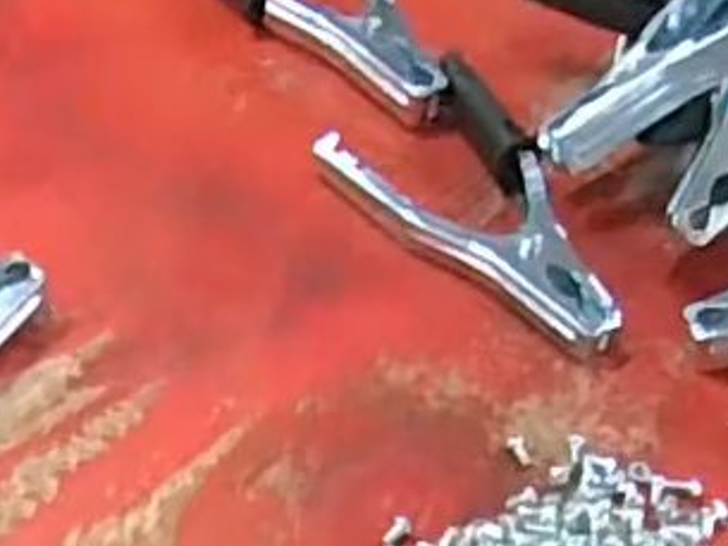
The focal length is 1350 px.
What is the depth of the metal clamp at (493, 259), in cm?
52.1
